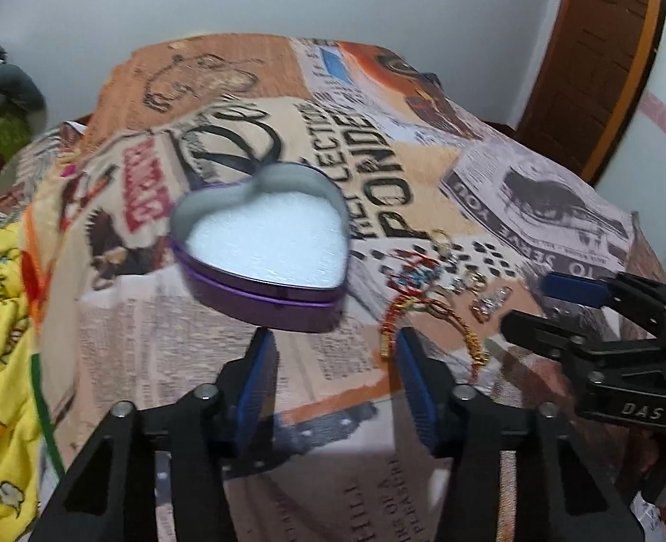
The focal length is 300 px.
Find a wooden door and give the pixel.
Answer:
[590, 54]

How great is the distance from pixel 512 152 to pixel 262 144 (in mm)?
325

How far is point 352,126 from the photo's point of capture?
0.259 m

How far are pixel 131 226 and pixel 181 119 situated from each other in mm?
272

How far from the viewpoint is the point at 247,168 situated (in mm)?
211

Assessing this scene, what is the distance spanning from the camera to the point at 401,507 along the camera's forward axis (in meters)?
0.097

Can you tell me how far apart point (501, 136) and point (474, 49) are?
143.1 cm

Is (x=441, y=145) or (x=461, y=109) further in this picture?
(x=461, y=109)

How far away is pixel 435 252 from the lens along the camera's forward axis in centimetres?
20.8

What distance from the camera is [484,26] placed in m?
1.122

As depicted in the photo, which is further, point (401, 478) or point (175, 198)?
point (175, 198)

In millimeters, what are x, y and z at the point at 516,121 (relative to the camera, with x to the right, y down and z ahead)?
(1375, -1108, 1704)

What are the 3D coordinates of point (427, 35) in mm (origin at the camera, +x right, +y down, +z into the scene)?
(510, -1257, 1163)

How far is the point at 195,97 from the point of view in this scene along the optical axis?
416 millimetres

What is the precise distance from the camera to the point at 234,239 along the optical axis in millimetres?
149

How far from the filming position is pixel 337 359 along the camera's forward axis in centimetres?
13.8

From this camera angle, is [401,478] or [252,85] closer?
[401,478]

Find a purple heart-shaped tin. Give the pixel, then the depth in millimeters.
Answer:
(262, 248), 148 millimeters

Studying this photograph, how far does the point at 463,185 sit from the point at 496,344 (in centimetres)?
15.8
